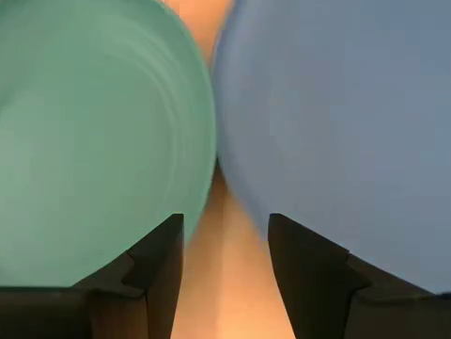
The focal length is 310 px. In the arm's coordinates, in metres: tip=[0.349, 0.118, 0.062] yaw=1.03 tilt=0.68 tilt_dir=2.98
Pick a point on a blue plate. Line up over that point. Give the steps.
Blue plate: at (364, 133)
Where the gripper would land: (251, 238)
Gap right in the image ≈ 0.066 m
Gap up in the image ≈ 0.057 m
Image right, in the arm's axes = (cos(yaw), sin(yaw)) = (cos(1.03), sin(1.03)) = (0.515, 0.857)
Image up, in the arm's axes = (-sin(yaw), cos(yaw)) = (-0.857, 0.515)
Move = gap right · image right + gap up · image up = 0.066 · (0.515, 0.857) + 0.057 · (-0.857, 0.515) = (-0.015, 0.086) m
New position = tip + move = (0.349, 0.118) + (-0.015, 0.086) = (0.334, 0.204) m
Length of the move = √((-0.015)² + 0.086²) = 0.087 m
Already lined up (within 0.02 m)? 0.087 ≥ 0.02, so no
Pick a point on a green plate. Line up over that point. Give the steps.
Green plate: at (54, 152)
Where the gripper would land: (251, 238)
Gap right in the image ≈ -0.140 m
Gap up in the image ≈ 0.065 m
Image right, in the arm's axes = (cos(yaw), sin(yaw)) = (cos(1.03), sin(1.03)) = (0.515, 0.857)
Image up, in the arm's axes = (-sin(yaw), cos(yaw)) = (-0.857, 0.515)
Move = gap right · image right + gap up · image up = -0.140 · (0.515, 0.857) + 0.065 · (-0.857, 0.515) = (-0.128, -0.087) m
New position = tip + move = (0.349, 0.118) + (-0.128, -0.087) = (0.221, 0.031) m
Length of the move = √((-0.128)² + (-0.087)²) = 0.155 m
Already lined up (within 0.02 m)? 0.155 ≥ 0.02, so no
